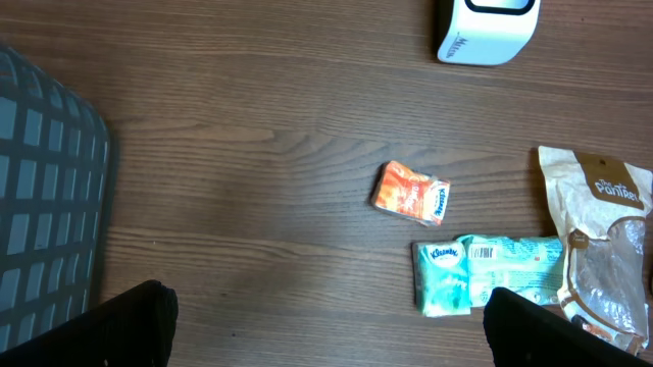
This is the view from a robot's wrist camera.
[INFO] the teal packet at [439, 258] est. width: 2 in
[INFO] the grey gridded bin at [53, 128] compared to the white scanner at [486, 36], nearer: the grey gridded bin
